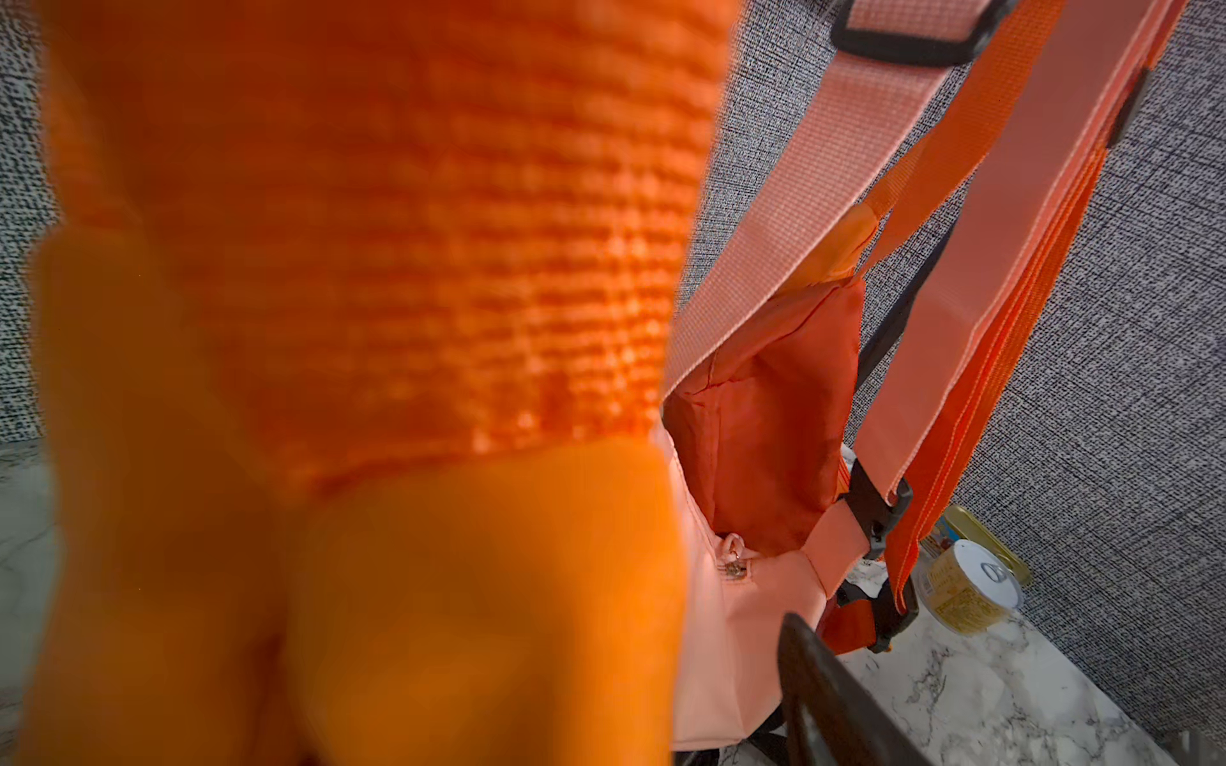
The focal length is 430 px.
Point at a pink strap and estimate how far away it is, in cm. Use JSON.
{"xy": [1070, 99], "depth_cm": 15.1}
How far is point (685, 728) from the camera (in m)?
0.226
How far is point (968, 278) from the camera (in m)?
0.185
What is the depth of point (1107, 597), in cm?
50.4
